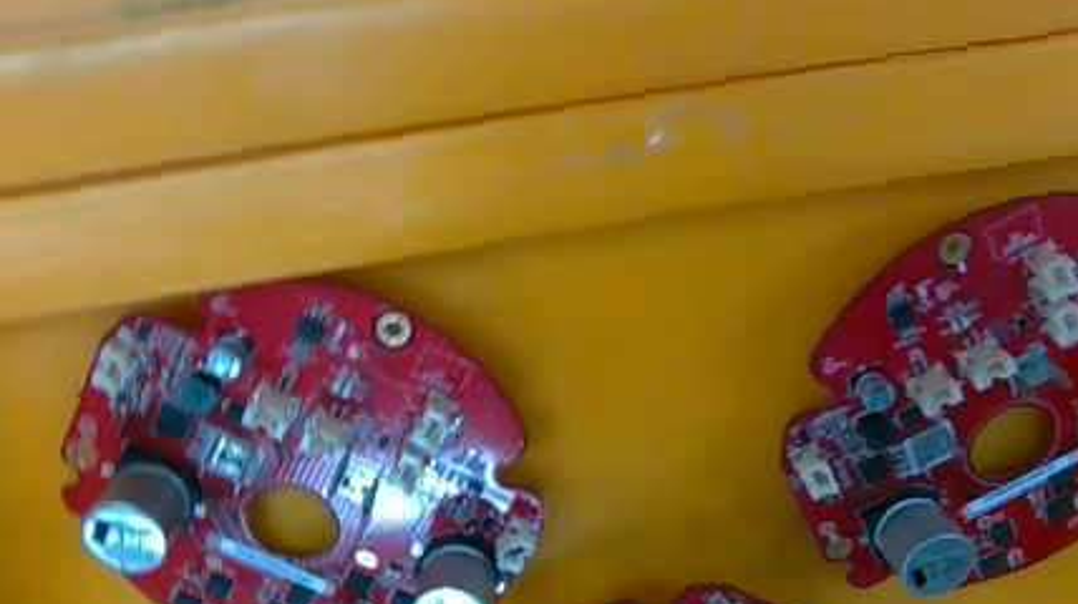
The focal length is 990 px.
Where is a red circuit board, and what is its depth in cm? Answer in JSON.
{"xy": [316, 391], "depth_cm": 18.7}
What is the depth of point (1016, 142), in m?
0.126
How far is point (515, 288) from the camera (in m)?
0.193
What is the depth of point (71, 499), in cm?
19.9
